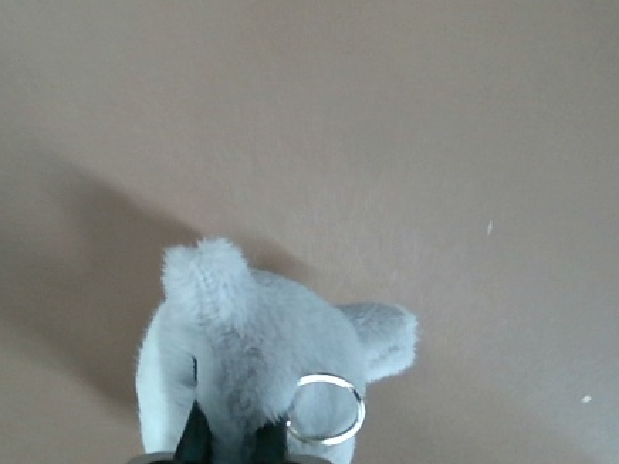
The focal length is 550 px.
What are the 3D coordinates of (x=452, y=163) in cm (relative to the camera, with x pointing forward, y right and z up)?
(28.4, 7.2, 3.4)

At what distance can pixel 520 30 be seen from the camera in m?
0.29

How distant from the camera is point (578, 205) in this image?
31.5cm

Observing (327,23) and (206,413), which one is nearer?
(206,413)

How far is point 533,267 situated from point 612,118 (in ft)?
0.30

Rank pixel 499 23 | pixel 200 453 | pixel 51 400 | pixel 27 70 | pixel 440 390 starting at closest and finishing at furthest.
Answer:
1. pixel 200 453
2. pixel 27 70
3. pixel 51 400
4. pixel 499 23
5. pixel 440 390

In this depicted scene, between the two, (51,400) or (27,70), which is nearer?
(27,70)

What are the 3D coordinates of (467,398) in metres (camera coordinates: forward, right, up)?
(0.311, 0.088, -0.093)

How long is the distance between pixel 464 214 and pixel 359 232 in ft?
0.20

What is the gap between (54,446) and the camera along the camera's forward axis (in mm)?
239

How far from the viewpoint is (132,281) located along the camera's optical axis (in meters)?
0.24

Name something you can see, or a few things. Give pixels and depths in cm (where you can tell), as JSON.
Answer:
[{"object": "metal key ring", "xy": [325, 407]}, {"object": "small grey plush toy", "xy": [240, 354], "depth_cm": 14.4}]

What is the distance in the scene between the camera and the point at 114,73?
225mm

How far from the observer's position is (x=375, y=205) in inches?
10.78

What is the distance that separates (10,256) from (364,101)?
0.17 metres

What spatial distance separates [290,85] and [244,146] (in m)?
0.04

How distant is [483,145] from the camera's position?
0.947ft

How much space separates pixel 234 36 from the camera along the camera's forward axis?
0.24m
